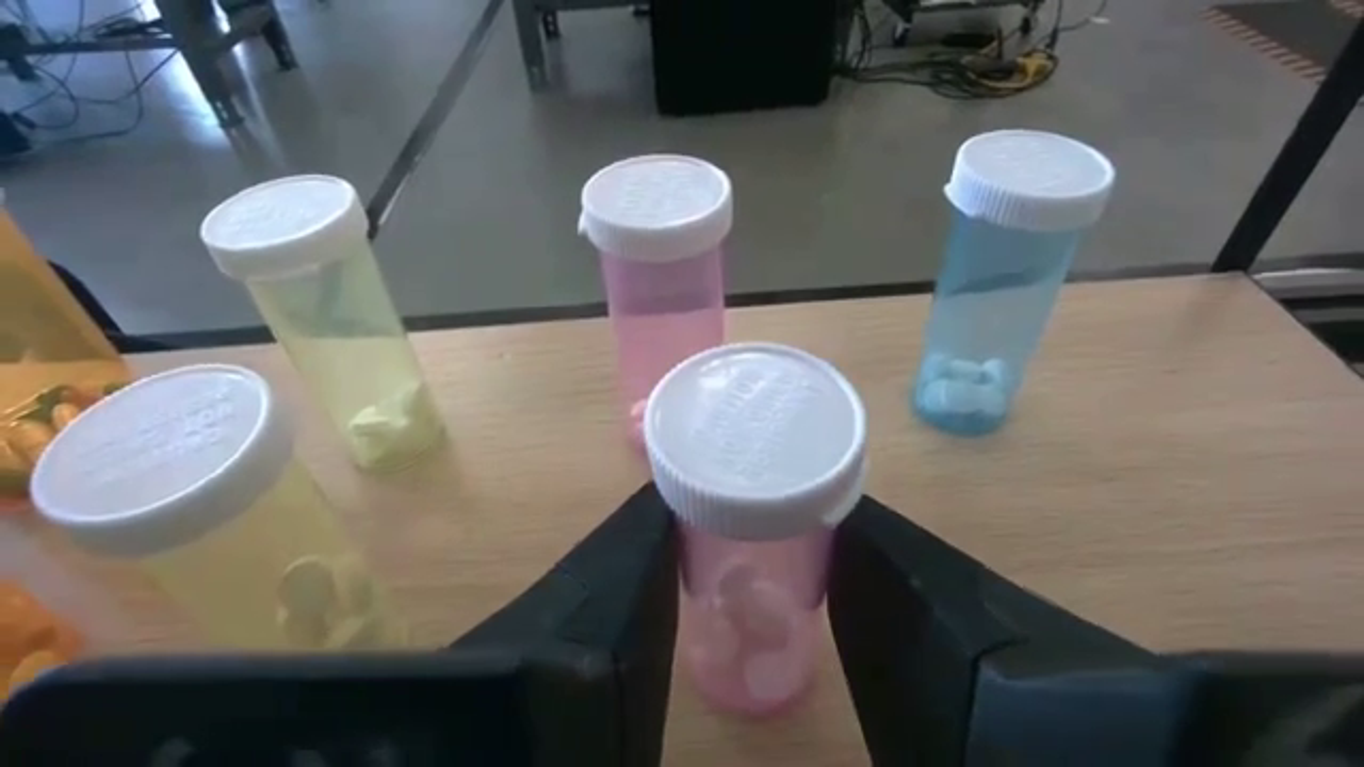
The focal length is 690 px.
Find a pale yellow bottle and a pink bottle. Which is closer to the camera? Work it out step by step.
Pale yellow bottle: pixel (286, 241), depth ≈ 11.9 cm
Pink bottle: pixel (755, 416), depth ≈ 8.2 cm
Depths: 8.2 < 11.9
Answer: pink bottle
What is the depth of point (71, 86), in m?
2.563
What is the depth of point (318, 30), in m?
3.069
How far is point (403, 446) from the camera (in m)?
0.157
